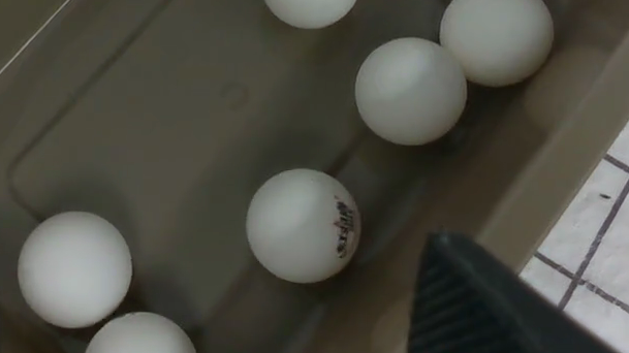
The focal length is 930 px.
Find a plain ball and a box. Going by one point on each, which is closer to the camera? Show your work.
Plain ball: pixel (495, 32), depth ≈ 35.6 cm
Box: pixel (23, 61), depth ≈ 39.7 cm
Compare the depths: 35.6 < 39.7
Answer: plain ball
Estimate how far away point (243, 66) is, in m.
0.39
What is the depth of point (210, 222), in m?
0.37
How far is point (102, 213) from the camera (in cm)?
37.1
